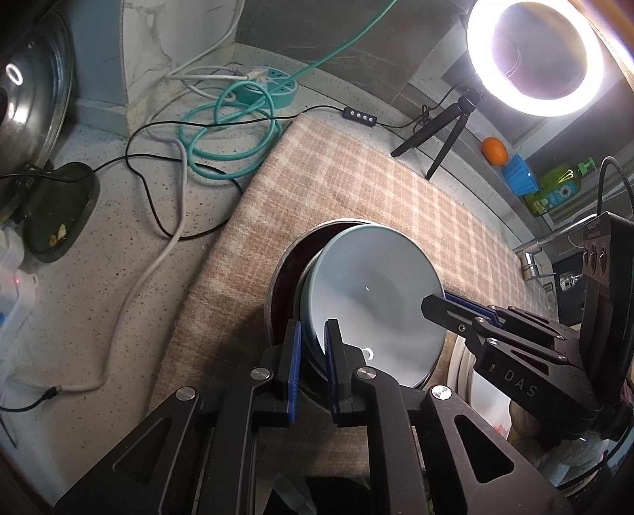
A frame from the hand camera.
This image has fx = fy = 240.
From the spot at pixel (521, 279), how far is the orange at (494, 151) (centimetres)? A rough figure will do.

31 cm

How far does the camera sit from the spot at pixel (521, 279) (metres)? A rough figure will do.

0.42 m, roughly.

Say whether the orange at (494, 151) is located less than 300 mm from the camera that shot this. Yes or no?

no

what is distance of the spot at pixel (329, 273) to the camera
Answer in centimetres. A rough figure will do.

I'd estimate 15 cm.

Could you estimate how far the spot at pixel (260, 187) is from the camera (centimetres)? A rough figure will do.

The camera is 23 cm from the spot at pixel (260, 187).

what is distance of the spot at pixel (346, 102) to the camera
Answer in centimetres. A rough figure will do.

That's 41 cm.

